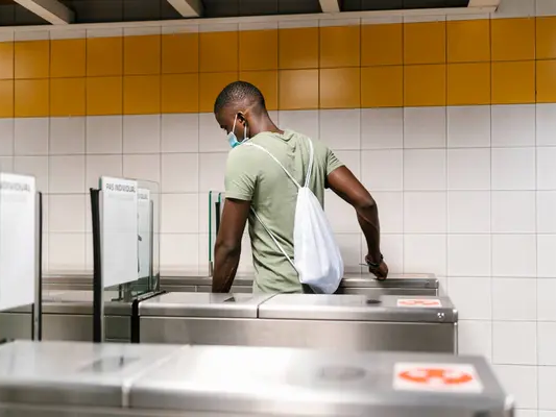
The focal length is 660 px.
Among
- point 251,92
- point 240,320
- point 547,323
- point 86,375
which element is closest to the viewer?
point 86,375

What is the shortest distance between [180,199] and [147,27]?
111 centimetres

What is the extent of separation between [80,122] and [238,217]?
90.2 inches

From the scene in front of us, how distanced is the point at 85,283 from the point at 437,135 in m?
2.14

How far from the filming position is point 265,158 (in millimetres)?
2424

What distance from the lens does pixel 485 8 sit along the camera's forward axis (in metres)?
3.82

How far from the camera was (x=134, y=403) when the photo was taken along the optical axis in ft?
3.53

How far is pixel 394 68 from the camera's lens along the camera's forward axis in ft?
12.9

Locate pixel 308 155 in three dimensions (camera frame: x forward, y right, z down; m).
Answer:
(2.54, 0.12, -0.20)

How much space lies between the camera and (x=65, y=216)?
425cm

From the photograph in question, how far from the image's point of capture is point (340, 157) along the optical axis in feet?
13.0

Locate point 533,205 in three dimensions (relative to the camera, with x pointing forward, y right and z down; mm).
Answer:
(3804, 1471, -15)

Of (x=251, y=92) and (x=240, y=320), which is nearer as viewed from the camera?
(x=240, y=320)

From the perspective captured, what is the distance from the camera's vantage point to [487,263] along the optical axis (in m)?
3.83

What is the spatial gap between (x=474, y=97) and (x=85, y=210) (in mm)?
2492

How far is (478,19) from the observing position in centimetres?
386

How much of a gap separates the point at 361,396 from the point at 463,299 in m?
3.01

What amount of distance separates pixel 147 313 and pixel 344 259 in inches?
83.8

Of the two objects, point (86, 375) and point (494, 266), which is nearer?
point (86, 375)

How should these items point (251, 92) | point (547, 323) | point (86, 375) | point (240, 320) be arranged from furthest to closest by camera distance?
point (547, 323)
point (251, 92)
point (240, 320)
point (86, 375)

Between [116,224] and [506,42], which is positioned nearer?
[116,224]

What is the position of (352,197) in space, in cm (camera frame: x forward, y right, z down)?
(264, 29, -4)

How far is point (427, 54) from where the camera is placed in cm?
390
